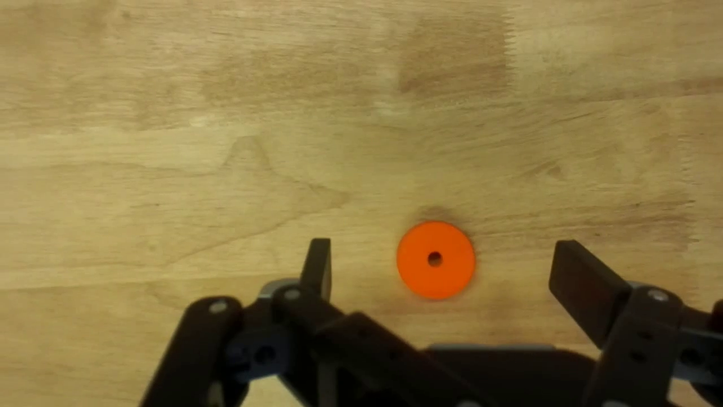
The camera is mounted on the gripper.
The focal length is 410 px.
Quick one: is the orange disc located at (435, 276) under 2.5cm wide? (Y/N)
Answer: N
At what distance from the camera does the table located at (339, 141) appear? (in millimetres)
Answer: 213mm
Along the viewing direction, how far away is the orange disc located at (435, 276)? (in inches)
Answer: 7.9in
